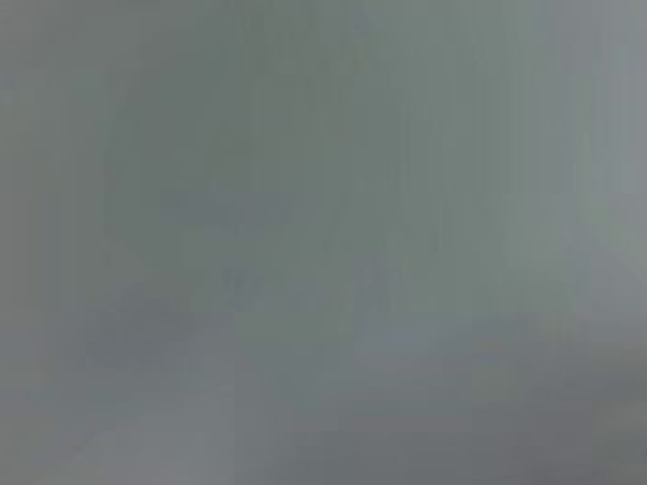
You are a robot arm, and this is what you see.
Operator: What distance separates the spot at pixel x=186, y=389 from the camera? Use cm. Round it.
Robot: 22 cm.
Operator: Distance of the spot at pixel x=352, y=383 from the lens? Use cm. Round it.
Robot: 21 cm.
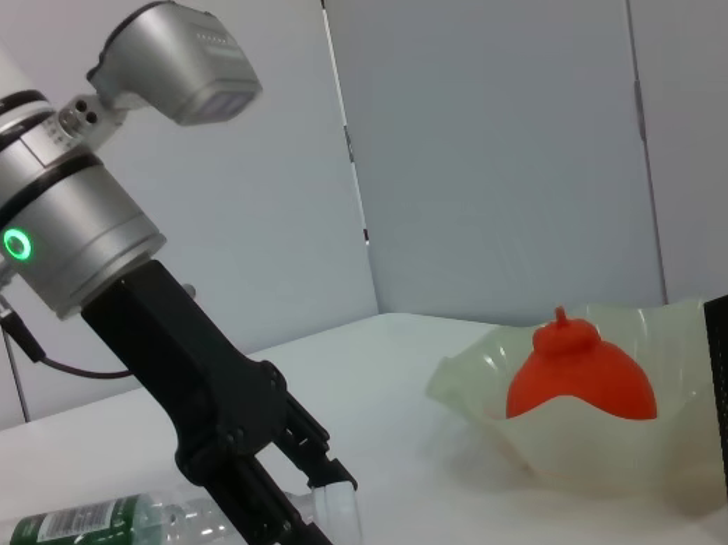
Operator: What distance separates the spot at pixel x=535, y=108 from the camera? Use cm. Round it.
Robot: 75 cm.
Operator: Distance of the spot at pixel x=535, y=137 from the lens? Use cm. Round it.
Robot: 76 cm.
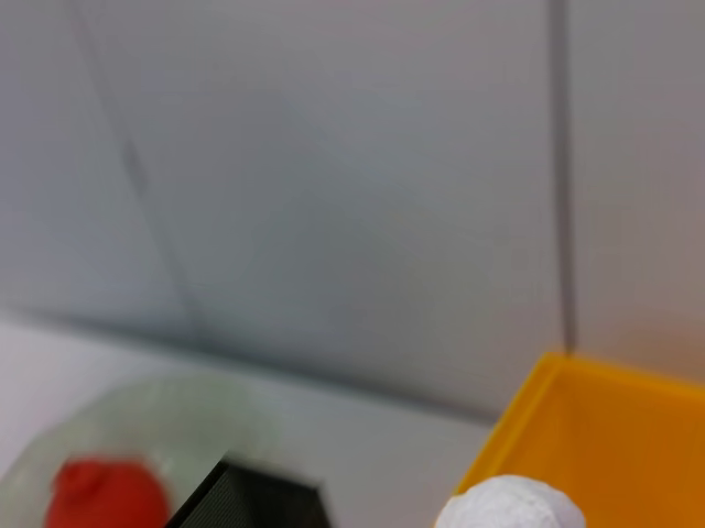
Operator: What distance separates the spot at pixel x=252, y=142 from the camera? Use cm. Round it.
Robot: 52 cm.
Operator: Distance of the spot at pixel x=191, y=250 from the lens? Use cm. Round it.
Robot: 62 cm.
